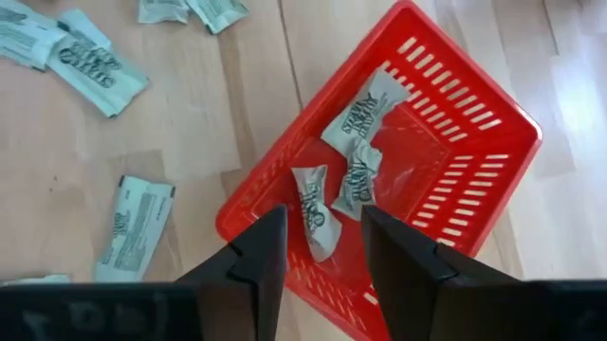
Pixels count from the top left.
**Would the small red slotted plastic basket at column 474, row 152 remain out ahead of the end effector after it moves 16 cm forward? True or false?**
false

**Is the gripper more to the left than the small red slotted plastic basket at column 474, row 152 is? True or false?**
true

